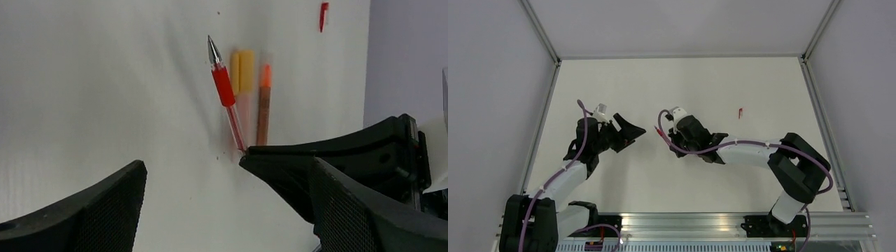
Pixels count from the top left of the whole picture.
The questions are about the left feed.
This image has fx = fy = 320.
The straight-line distance between the gripper tips and the pale orange pen cap at [242, 72] is 7.1 inches.
The Euclidean distance from the gripper fingertips to the orange-tipped pen at [264, 111] is 8.9 inches.
